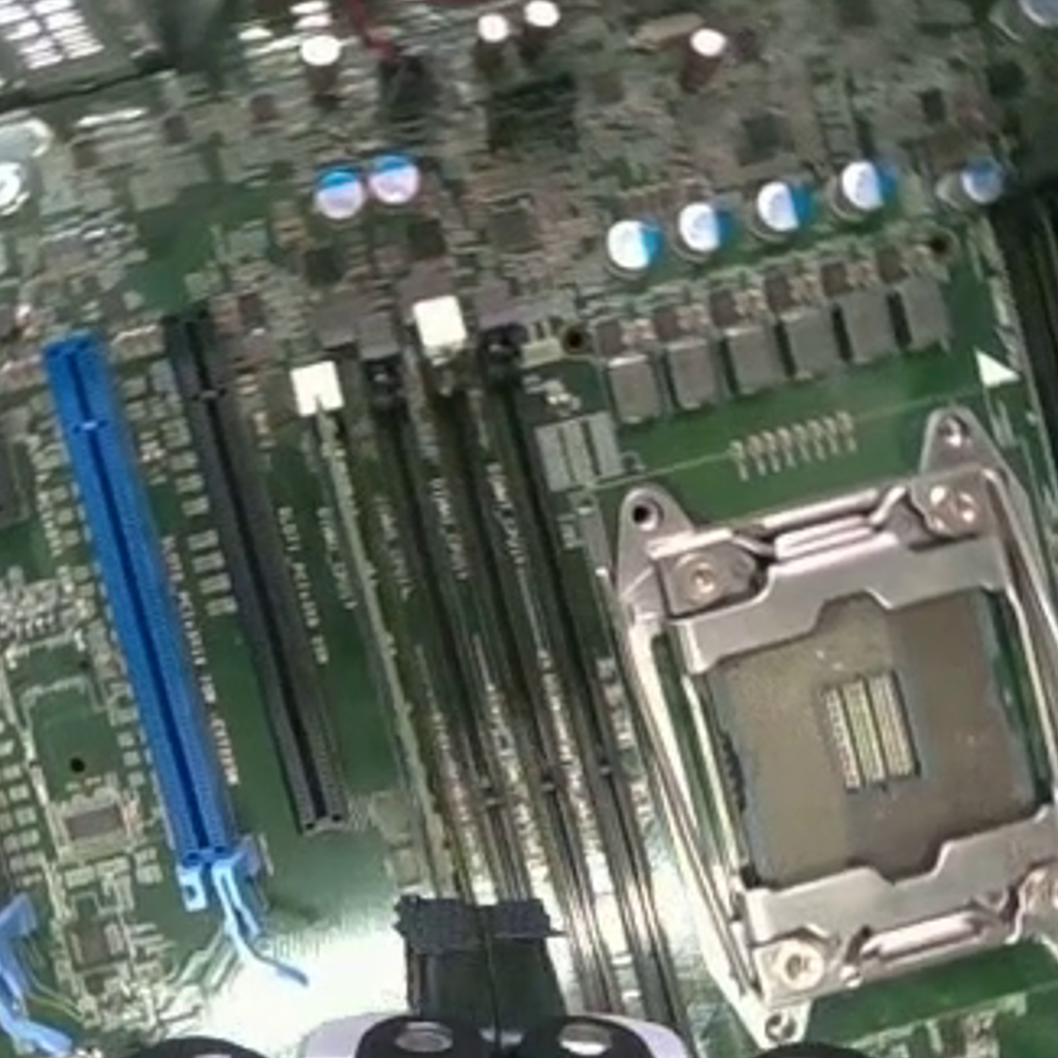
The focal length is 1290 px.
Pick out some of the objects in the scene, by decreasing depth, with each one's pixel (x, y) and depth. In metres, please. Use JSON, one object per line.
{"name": "black memory slot", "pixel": [597, 753], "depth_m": 0.224}
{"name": "black memory slot", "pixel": [421, 548], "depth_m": 0.220}
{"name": "black memory slot", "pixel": [463, 467], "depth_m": 0.218}
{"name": "black expansion slot", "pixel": [229, 467], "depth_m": 0.214}
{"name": "cylindrical capacitor", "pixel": [704, 50], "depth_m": 0.210}
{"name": "white plastic connector", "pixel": [317, 389], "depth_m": 0.202}

